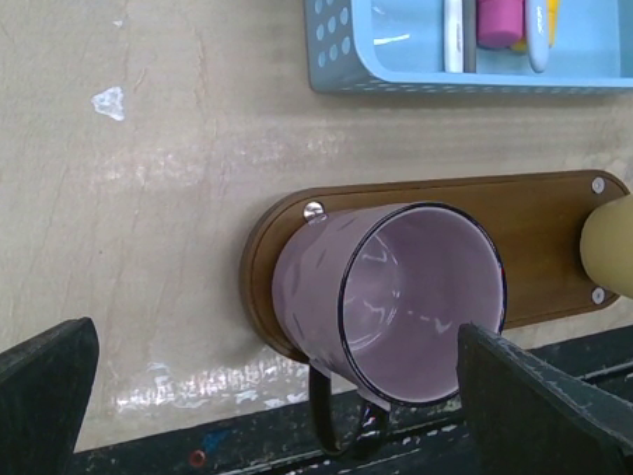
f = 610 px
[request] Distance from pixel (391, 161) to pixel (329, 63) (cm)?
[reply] 8.5 centimetres
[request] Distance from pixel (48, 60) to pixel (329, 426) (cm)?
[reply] 22.9 centimetres
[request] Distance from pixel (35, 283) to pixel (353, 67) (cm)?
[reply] 19.1 centimetres
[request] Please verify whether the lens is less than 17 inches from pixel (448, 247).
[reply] yes
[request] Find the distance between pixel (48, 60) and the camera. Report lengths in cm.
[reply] 29.7 centimetres
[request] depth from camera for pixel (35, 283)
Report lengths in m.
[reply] 0.299 metres
